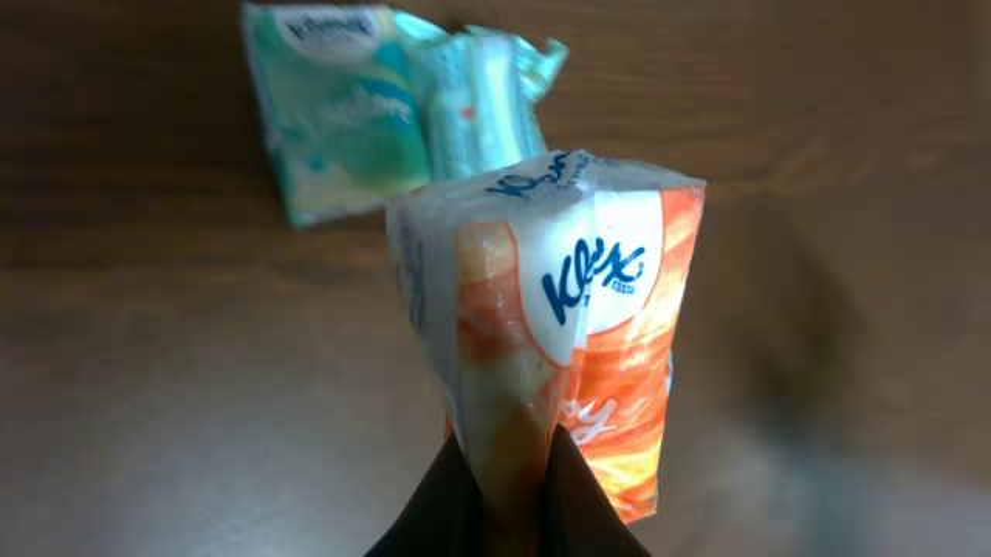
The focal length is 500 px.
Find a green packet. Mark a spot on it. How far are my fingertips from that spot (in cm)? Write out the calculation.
Where the fingertips would meet: pixel (494, 457), depth ≈ 9.5 cm
Green packet: pixel (329, 62), depth ≈ 17.7 cm
Forward = object depth - fingertip depth = 17.7 - 9.5 = 8.2 cm
Right of the fingertips ≈ -5.9 cm
Down from the fingertips ≈ -11.1 cm
Total distance = sqrt(forward^2 + right^2 + down^2) = sqrt(8.2^2 + (-5.9)^2 + (-11.1)^2) = 15.0 cm
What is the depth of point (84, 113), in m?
0.17
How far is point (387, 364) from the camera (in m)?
0.21
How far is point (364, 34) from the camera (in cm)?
18.4
